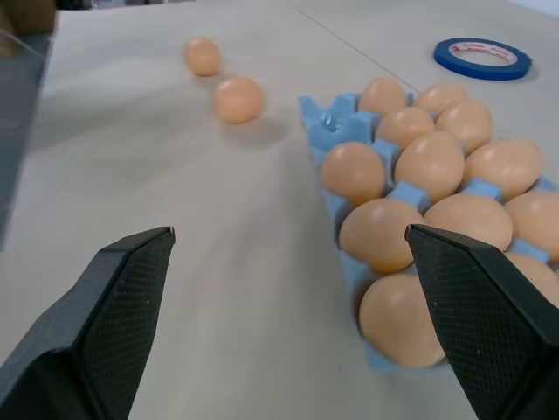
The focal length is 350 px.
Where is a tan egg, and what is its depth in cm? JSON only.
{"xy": [383, 324], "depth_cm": 16.4}
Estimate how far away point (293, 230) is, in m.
0.237
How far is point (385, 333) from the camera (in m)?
0.163
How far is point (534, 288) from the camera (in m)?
0.065
